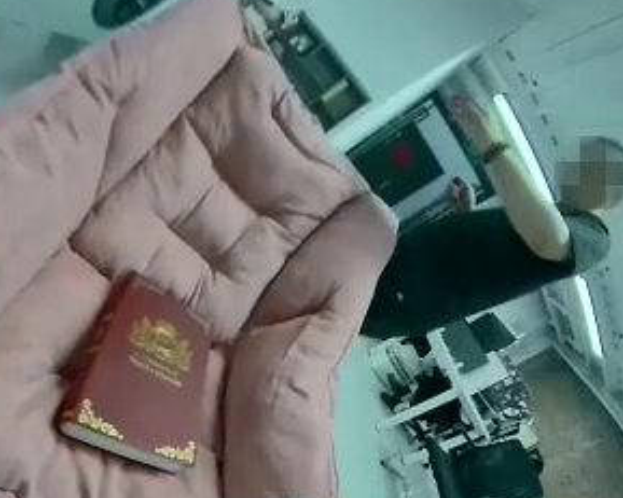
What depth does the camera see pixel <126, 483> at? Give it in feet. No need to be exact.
1 foot.
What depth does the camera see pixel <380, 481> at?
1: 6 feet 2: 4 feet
1
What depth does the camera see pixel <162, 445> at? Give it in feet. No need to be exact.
1 foot.
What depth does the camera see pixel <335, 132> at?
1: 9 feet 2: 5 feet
1
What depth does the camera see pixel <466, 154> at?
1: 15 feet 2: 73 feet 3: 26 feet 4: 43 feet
1
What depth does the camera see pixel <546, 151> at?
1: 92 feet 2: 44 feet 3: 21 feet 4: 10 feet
4
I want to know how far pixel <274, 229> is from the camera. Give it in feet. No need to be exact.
2 feet.
